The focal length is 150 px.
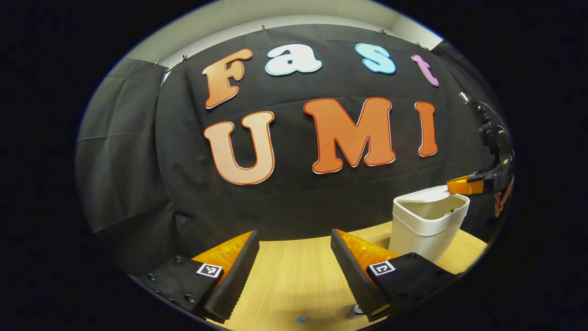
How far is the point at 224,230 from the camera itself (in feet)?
2.007

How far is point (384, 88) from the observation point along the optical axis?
44.5 cm

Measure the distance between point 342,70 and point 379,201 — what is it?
0.645 m

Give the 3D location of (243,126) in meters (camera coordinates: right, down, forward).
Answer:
(-0.198, -0.193, 0.532)

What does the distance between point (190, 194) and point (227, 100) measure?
52.6 cm

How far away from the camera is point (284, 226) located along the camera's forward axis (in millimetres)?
590

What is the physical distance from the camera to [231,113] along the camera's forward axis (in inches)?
20.83

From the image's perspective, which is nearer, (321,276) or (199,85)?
(321,276)

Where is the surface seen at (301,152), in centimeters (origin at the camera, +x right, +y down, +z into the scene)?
(2.9, -7.0, 52.9)

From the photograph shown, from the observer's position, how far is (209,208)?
1.964 feet

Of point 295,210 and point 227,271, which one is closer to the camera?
point 227,271

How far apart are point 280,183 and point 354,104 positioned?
452mm

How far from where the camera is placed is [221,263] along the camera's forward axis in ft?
0.243

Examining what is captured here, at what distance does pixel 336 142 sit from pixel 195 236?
917mm

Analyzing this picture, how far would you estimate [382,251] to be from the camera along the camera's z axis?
0.082 m

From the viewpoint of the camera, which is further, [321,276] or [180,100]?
[180,100]

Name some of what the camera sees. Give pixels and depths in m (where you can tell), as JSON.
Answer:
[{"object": "wooden worktop", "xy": [294, 280], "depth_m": 0.363}, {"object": "white garbage bin", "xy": [429, 225]}]

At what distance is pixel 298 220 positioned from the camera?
582mm
